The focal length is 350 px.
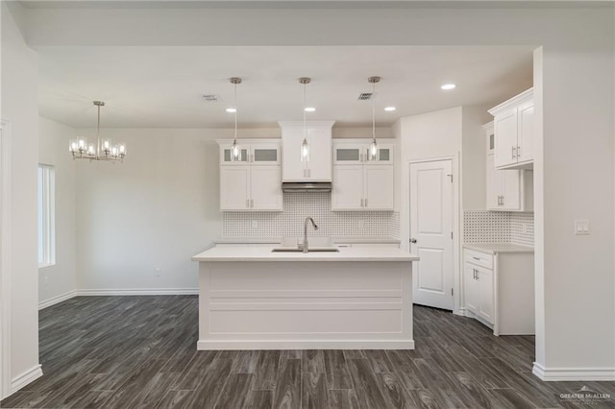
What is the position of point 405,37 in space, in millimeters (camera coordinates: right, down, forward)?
(819, -1399, 2961)

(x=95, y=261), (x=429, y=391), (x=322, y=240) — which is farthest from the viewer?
(x=95, y=261)

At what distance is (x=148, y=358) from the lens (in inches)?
133

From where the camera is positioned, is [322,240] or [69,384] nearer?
[69,384]

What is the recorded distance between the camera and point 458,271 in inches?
187

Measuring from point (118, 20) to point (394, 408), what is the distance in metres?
3.74

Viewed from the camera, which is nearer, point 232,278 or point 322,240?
point 232,278

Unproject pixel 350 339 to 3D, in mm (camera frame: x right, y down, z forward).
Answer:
(431, 1362, 3559)

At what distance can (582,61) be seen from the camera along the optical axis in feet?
9.71

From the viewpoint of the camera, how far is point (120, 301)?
17.9ft

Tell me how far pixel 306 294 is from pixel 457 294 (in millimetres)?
2374

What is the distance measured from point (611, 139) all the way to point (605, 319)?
4.89 feet

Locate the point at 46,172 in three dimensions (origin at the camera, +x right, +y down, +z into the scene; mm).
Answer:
(-4038, -498, 5461)

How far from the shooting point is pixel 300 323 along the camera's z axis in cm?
358

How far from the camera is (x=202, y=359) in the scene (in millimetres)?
3326

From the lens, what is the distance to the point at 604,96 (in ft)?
9.68

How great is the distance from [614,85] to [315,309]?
3.29 m

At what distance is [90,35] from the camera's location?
9.74 ft

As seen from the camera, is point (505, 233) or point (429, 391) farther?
point (505, 233)

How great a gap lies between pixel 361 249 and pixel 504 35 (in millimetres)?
2477

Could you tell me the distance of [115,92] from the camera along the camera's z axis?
4.16 m

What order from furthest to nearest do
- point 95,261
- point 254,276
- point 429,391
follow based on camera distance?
point 95,261 → point 254,276 → point 429,391

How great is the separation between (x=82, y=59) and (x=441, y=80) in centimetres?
354
